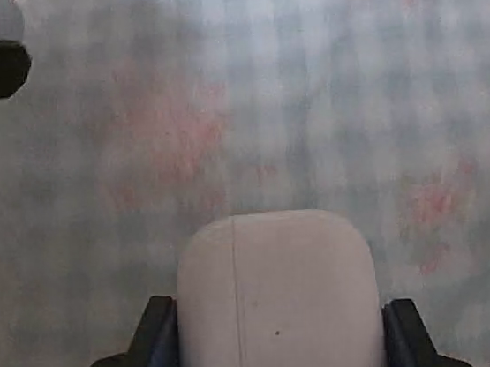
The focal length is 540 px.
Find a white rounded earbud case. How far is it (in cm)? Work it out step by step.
Position in the image: (281, 347)
Opposite edges: (180, 351), (383, 333)
Size in pixels = √((383 − 180)² + (351 − 333)²) = 204 px
Physical size ≈ 4.1 cm
Distance from the camera = focal length × physical size ÷ size in pixels = 540 × 4.1 ÷ 204 = 10.9 cm
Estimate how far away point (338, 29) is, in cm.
18.0
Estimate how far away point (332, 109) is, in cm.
16.8
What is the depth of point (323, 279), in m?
0.106
